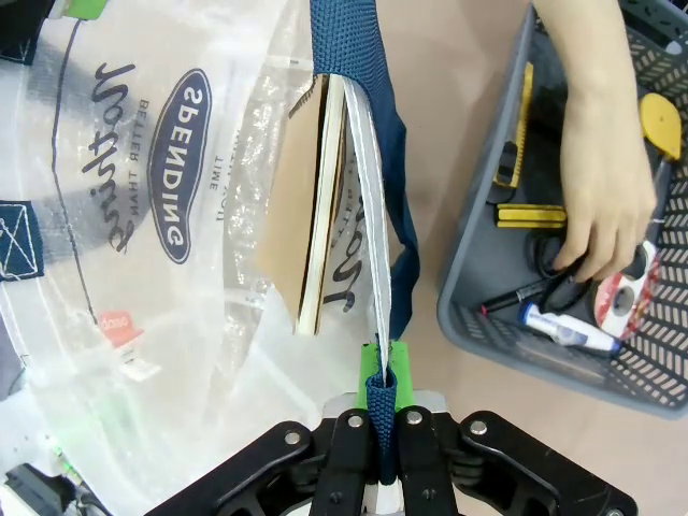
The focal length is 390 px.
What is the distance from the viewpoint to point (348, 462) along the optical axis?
0.084 metres

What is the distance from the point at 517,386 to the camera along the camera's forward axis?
13.05 inches

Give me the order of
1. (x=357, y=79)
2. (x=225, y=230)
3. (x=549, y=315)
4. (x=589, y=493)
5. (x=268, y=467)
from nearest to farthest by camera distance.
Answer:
(x=589, y=493)
(x=268, y=467)
(x=357, y=79)
(x=549, y=315)
(x=225, y=230)

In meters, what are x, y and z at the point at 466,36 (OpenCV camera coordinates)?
(0.116, -0.220, 0.316)

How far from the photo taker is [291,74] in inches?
13.15

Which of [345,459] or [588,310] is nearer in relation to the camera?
[345,459]

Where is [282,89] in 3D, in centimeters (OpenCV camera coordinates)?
(-5.9, -16.4, 33.6)

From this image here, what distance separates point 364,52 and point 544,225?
0.268 meters

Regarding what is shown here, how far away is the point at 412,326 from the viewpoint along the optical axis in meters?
0.341

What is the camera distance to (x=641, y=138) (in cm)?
20.2

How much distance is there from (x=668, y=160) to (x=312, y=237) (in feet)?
1.273

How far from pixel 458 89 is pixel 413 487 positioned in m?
0.336

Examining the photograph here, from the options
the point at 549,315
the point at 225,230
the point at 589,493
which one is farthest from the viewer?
the point at 225,230

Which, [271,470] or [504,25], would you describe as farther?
[504,25]

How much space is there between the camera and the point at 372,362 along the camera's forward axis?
126mm

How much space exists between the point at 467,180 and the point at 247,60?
0.237 metres

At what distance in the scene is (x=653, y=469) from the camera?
1.029ft

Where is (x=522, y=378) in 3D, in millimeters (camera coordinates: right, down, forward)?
(168, 107, 331)

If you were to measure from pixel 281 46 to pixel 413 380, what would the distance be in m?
0.341

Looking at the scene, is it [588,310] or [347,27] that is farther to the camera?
[588,310]

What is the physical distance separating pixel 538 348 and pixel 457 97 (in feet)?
0.751

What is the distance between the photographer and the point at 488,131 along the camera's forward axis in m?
0.320

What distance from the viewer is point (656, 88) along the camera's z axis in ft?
0.917
